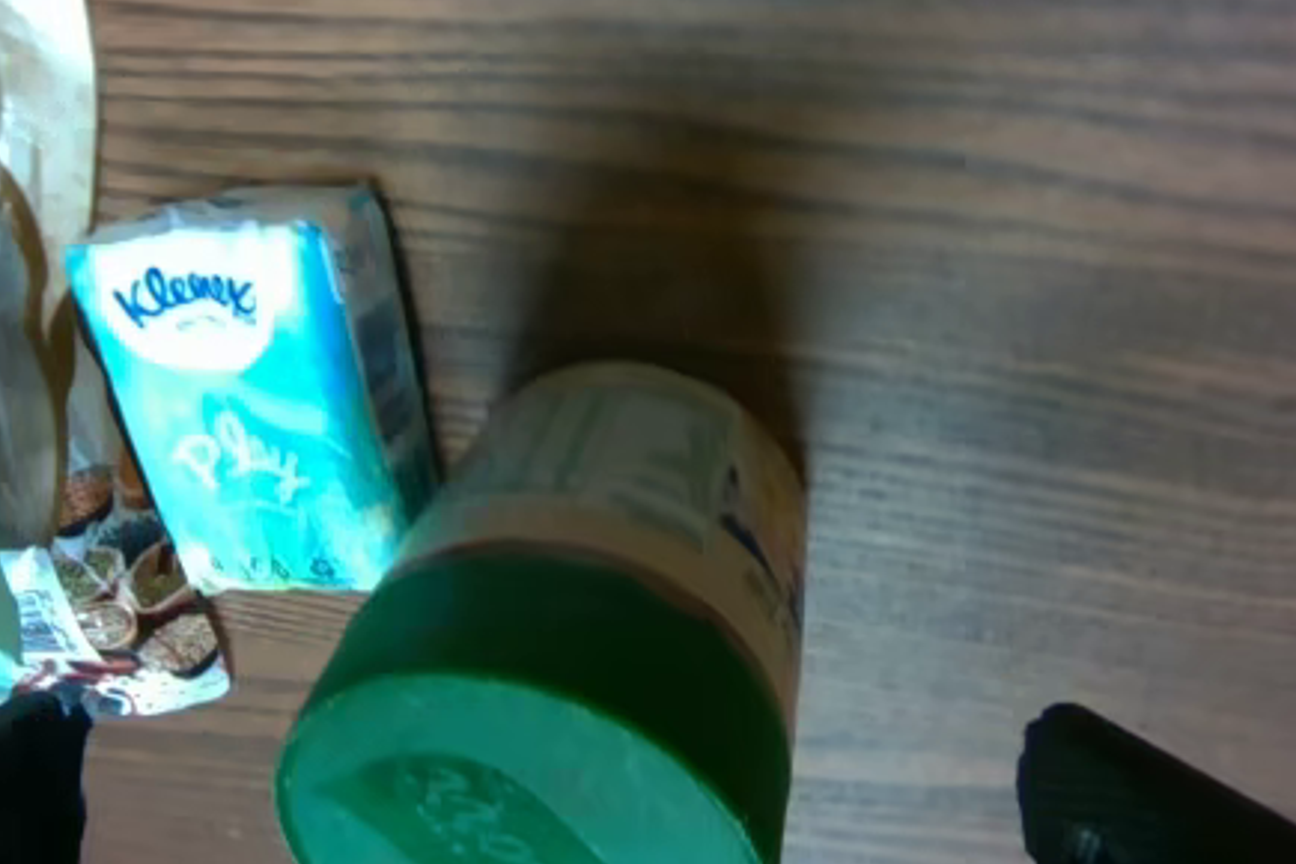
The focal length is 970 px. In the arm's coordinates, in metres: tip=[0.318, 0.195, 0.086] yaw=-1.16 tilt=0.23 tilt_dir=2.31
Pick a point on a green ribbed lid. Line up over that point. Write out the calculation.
Green ribbed lid: pixel (534, 767)
Spot straight below the gripper: (618, 596)
Error right in the image: about -0.006 m
Error up in the image: about -0.015 m
Image right, in the arm's axes = (cos(yaw), sin(yaw)) = (cos(-1.16), sin(-1.16)) = (0.399, -0.917)
Image up, in the arm's axes = (-sin(yaw), cos(yaw)) = (0.917, 0.399)
Move = error right * image right + error up * image up = -0.006 * (0.399, -0.917) + (-0.015) * (0.917, 0.399) = (-0.016, 0.000) m
Target = tip + move = (0.318, 0.195) + (-0.016, 0.000) = (0.302, 0.195) m
Length of the move = sqrt((-0.016)^2 + 0.000^2) = 0.016 m
Lined up before the move (within 0.02 m)? 0.016 < 0.02, so yes
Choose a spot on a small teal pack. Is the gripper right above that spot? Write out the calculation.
Small teal pack: pixel (236, 293)
Spot straight below the gripper: (618, 596)
Error right in the image: about -0.074 m
Error up in the image: about 0.013 m
Image right, in the arm's axes = (cos(yaw), sin(yaw)) = (cos(-1.16), sin(-1.16)) = (0.399, -0.917)
Image up, in the arm's axes = (-sin(yaw), cos(yaw)) = (0.917, 0.399)
Move = error right * image right + error up * image up = -0.074 * (0.399, -0.917) + 0.013 * (0.917, 0.399) = (-0.018, 0.073) m
Target = tip + move = (0.318, 0.195) + (-0.018, 0.073) = (0.300, 0.268) m
Length of the move = sqrt((-0.018)^2 + 0.073^2) = 0.075 m
Lined up (within 0.02 m)? 0.075 >= 0.02, so no
